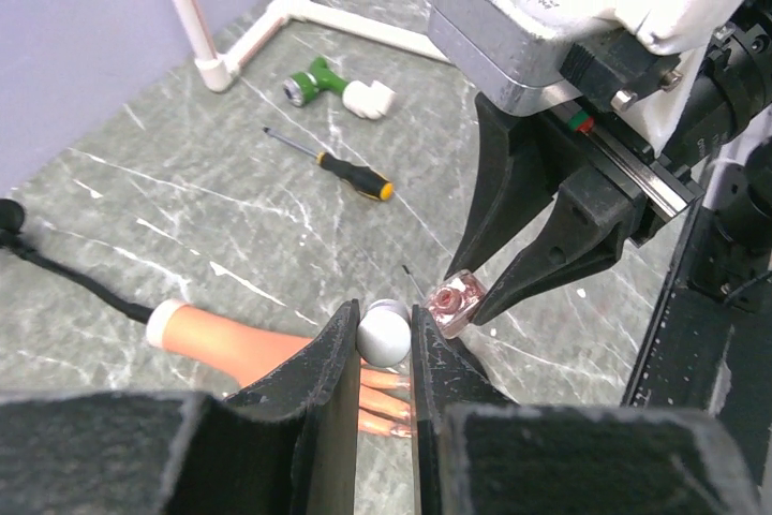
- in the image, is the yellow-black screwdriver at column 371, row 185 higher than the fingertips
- Yes.
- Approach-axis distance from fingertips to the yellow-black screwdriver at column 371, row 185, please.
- 12.4 in or so.
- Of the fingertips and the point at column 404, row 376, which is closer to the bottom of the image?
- The point at column 404, row 376 is closer to the bottom edge than the fingertips.
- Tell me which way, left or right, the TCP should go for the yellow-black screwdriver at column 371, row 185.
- The answer is left.
